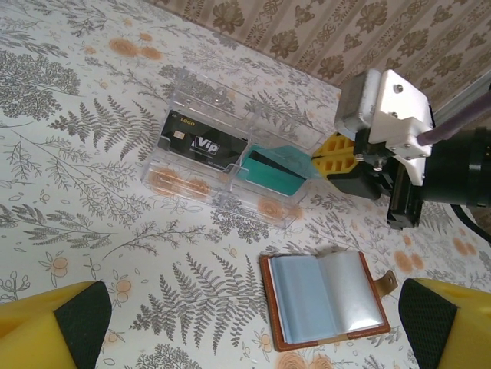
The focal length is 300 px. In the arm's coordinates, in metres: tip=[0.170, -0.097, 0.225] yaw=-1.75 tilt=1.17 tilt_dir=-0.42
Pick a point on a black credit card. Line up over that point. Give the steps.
Black credit card: at (203, 142)
Spot straight below the gripper: (125, 366)
Offset right in the image ≈ 0.026 m
Offset up in the image ≈ 0.219 m
Image right, in the arm's axes = (cos(yaw), sin(yaw)) = (cos(-1.75), sin(-1.75)) = (-0.178, -0.984)
Image up, in the arm's axes = (-sin(yaw), cos(yaw)) = (0.984, -0.178)
Move = offset right × image right + offset up × image up = 0.026 × (-0.178, -0.984) + 0.219 × (0.984, -0.178) = (0.211, -0.065) m
New position = tip + move = (0.170, -0.097) + (0.211, -0.065) = (0.381, -0.162) m
Distance to move = √(0.211² + (-0.065)²) = 0.221 m
Lined up to begin with (within 0.02 m)? 0.221 ≥ 0.02, so no
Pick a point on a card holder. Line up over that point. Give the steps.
Card holder: at (326, 296)
Spot straight below the gripper: (125, 366)
Offset right in the image ≈ 0.218 m
Offset up in the image ≈ 0.083 m
Image right, in the arm's axes = (cos(yaw), sin(yaw)) = (cos(-1.75), sin(-1.75)) = (-0.178, -0.984)
Image up, in the arm's axes = (-sin(yaw), cos(yaw)) = (0.984, -0.178)
Move = offset right × image right + offset up × image up = 0.218 × (-0.178, -0.984) + 0.083 × (0.984, -0.178) = (0.043, -0.229) m
New position = tip + move = (0.170, -0.097) + (0.043, -0.229) = (0.213, -0.326) m
Distance to move = √(0.043² + (-0.229)²) = 0.233 m
Lined up to begin with (within 0.02 m)? 0.233 ≥ 0.02, so no
